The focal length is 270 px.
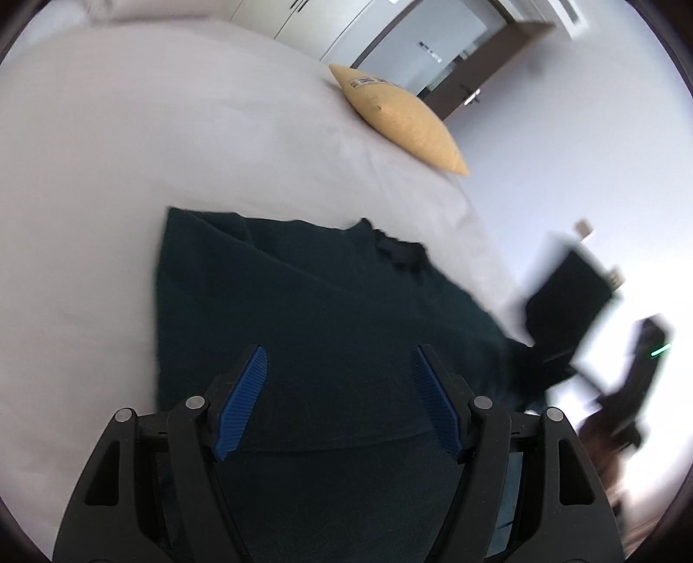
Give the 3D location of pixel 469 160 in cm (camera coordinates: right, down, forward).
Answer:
(113.6, -105.0, 198.3)

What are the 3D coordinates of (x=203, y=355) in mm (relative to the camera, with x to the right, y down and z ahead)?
(-92, 51, 161)

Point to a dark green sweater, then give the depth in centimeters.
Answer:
[324,325], 22.7 centimeters

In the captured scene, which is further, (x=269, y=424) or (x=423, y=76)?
(x=423, y=76)

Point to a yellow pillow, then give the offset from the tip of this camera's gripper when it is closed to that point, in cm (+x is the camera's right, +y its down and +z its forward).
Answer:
(403, 121), offset (17.8, -47.4, 50.1)

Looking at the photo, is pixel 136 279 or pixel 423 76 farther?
pixel 423 76

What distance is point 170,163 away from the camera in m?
0.227

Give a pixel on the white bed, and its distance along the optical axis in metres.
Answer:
(129, 151), 0.198 metres

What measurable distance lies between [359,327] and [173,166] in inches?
10.12

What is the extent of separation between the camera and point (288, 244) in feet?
0.837

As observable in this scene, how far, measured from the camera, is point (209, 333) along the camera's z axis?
0.172m

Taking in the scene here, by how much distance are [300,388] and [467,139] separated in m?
2.590

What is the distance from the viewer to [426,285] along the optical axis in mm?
368

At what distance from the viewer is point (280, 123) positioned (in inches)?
15.72

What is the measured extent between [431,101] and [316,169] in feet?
9.329

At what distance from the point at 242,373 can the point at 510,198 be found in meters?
2.146

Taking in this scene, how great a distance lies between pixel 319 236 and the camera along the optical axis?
0.293 meters

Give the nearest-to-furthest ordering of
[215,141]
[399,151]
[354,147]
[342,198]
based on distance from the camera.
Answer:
[215,141] < [342,198] < [354,147] < [399,151]

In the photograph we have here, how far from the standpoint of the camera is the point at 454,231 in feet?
1.947

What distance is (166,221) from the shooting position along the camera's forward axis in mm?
198
